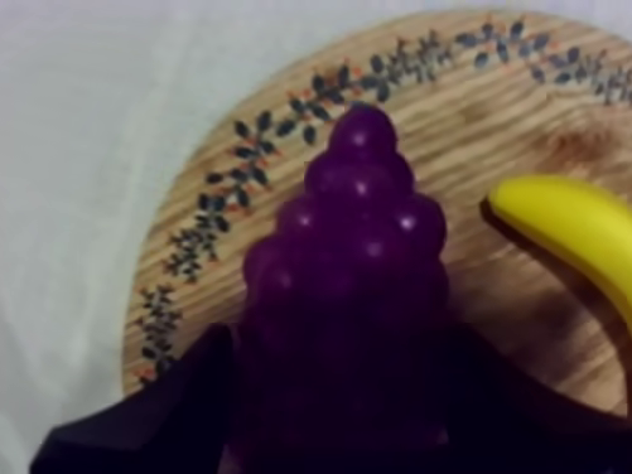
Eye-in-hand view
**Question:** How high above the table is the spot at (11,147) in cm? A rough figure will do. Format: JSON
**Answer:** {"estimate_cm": 0}

